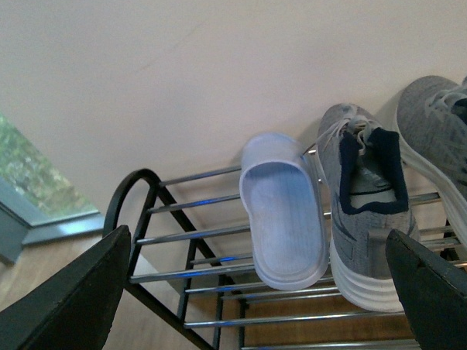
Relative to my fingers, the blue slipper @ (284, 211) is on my right.
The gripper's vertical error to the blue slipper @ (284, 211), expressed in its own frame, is 168 mm down.
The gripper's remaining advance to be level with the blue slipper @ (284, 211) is 227 mm.
